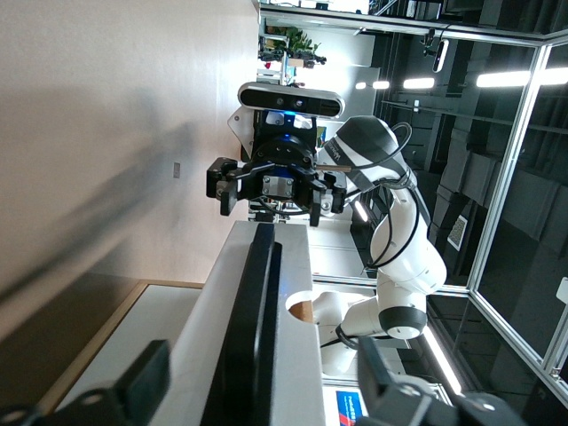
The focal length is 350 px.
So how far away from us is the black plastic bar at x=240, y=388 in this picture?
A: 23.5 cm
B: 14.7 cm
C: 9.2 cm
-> B: 14.7 cm
